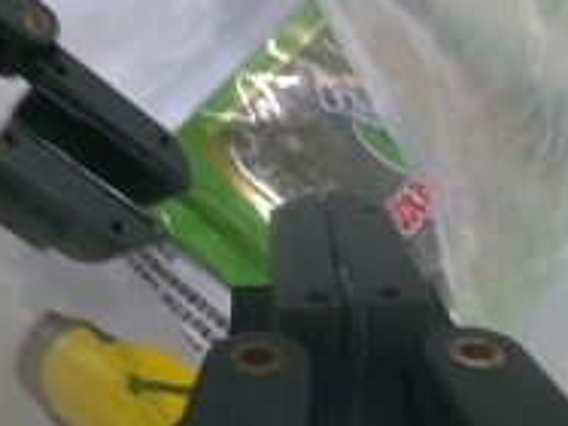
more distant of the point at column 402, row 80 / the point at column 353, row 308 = point at column 402, row 80
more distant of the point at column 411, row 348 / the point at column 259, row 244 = point at column 259, row 244
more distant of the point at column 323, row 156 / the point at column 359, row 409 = point at column 323, row 156
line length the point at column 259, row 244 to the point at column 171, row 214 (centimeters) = 3
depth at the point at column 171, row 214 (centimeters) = 19
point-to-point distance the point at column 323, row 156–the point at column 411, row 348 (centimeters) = 11
